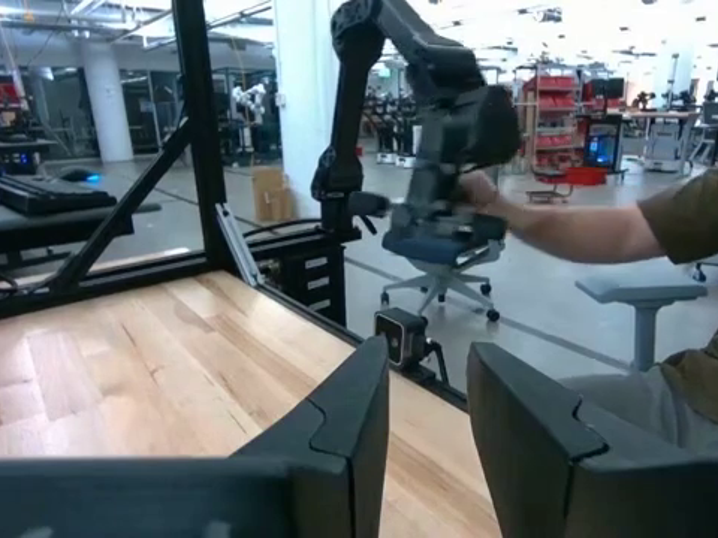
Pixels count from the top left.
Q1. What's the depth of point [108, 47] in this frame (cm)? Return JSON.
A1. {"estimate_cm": 397.2}

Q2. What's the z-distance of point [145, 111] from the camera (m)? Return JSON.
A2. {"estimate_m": 4.160}

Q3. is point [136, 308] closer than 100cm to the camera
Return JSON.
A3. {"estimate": true}

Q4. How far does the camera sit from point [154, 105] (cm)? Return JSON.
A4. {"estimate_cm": 413.5}

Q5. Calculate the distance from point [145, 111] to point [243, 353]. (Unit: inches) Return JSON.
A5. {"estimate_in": 166.6}

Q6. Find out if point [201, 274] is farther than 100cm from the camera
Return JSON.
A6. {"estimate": false}

